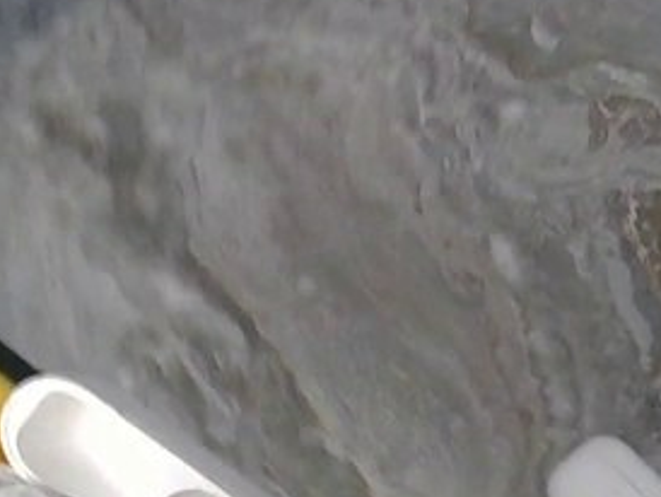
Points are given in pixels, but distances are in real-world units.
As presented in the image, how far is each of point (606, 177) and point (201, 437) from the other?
0.271 metres

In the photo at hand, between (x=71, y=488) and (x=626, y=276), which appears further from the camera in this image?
(x=626, y=276)

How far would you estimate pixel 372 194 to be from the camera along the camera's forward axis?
0.575m

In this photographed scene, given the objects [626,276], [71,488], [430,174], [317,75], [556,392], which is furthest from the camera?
[317,75]

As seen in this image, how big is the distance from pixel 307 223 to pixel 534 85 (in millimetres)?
170

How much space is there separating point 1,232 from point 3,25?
26.0 centimetres

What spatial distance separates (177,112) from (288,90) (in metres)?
0.080

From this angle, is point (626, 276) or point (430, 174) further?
point (430, 174)

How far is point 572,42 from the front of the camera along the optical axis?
61.3 centimetres

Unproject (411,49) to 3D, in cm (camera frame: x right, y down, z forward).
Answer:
(5.5, -13.5, 64.5)

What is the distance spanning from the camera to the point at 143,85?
0.689 metres

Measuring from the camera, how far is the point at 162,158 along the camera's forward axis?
2.093 feet

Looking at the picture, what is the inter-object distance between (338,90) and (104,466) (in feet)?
1.647

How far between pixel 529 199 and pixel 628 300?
0.288 ft

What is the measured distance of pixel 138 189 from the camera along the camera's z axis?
626 millimetres

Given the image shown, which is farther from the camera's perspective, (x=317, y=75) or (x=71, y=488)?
(x=317, y=75)

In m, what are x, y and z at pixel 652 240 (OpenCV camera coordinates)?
(0.175, -0.005, 0.510)

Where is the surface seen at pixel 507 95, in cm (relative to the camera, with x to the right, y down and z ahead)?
(11.2, -9.7, 59.8)

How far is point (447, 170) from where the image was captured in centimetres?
57.2

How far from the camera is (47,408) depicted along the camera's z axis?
0.157 meters

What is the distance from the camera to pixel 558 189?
1.789ft

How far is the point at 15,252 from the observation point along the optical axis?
0.617 m

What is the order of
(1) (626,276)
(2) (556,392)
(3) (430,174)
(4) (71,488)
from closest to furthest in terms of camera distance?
1. (4) (71,488)
2. (2) (556,392)
3. (1) (626,276)
4. (3) (430,174)
